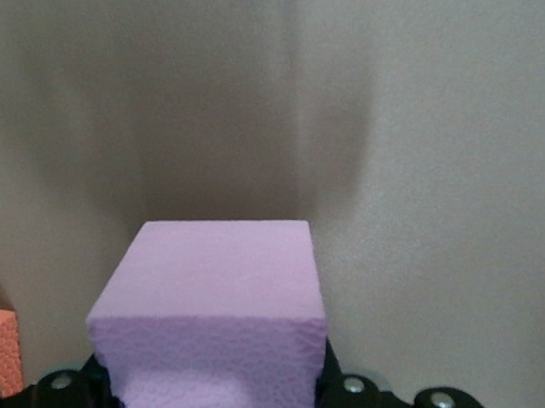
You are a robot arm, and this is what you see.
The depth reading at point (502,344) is two hundred seven millimetres.
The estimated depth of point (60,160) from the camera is one hundred ninety millimetres.
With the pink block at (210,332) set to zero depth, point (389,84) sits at fifty-nine millimetres.
